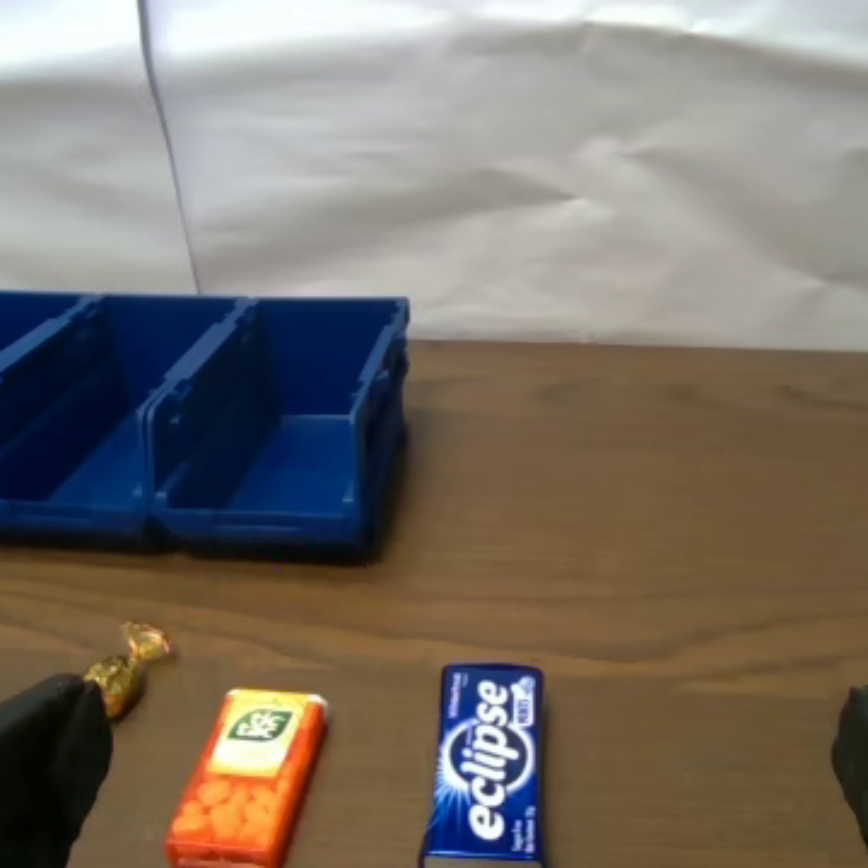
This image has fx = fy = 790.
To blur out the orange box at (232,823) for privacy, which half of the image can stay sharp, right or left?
right
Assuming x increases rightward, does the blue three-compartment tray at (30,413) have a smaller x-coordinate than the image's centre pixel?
yes
